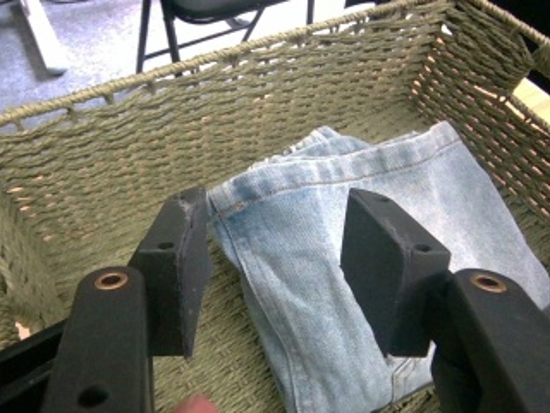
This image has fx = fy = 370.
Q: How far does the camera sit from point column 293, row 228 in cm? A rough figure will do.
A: 21 cm
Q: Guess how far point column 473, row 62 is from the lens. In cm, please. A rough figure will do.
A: 33 cm
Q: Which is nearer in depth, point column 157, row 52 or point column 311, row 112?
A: Point column 311, row 112
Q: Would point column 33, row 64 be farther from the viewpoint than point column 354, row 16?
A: Yes
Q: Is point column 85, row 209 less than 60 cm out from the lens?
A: Yes
